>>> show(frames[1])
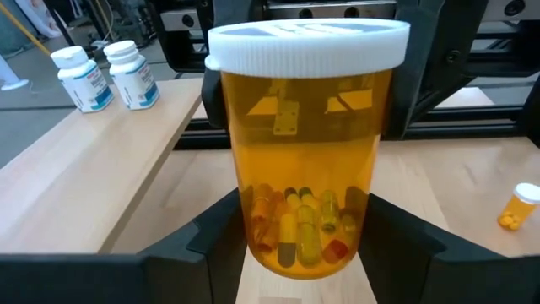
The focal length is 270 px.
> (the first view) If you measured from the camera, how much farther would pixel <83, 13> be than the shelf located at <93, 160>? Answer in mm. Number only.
3468
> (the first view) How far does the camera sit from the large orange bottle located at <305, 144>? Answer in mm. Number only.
66
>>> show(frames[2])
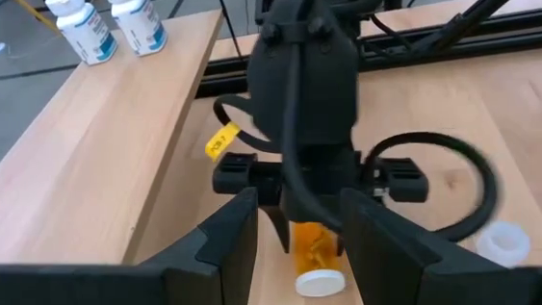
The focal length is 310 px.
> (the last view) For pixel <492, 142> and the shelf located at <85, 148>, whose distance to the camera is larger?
pixel <492, 142>
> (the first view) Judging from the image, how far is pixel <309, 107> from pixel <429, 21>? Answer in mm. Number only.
45
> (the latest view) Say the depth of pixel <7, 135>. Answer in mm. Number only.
2227
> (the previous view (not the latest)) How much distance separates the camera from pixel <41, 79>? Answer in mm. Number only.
3471
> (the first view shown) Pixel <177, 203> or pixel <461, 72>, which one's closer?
pixel <461, 72>
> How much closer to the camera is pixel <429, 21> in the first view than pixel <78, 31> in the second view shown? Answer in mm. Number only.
302
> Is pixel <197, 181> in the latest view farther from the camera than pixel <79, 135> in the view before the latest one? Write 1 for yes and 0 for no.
1
